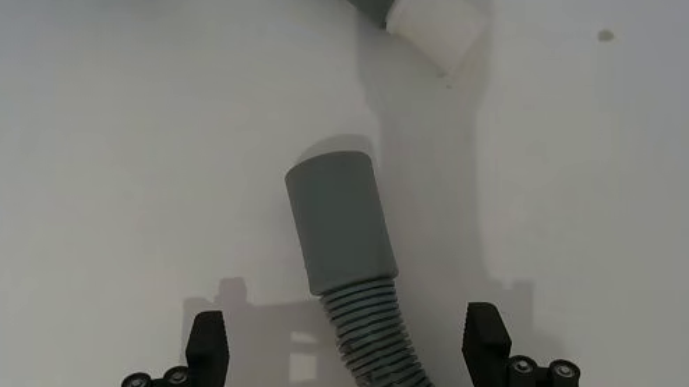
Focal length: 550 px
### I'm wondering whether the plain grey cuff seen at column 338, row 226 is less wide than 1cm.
Nope.

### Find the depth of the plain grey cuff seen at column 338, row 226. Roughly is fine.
15cm.

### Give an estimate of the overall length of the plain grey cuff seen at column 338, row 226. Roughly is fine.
4cm.

